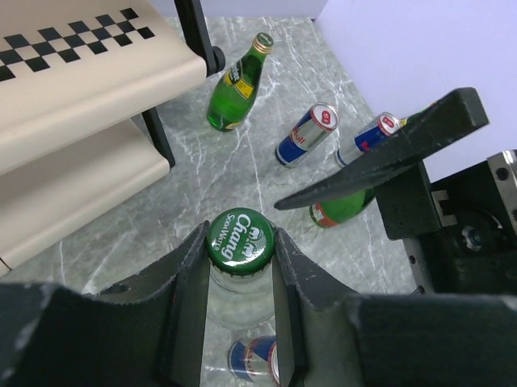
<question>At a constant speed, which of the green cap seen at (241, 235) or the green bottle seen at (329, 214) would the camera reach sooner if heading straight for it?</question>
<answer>the green cap</answer>
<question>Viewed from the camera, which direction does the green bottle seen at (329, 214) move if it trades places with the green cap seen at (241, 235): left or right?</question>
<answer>left</answer>
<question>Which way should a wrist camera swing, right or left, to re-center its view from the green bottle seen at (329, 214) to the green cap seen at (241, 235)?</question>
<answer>left</answer>
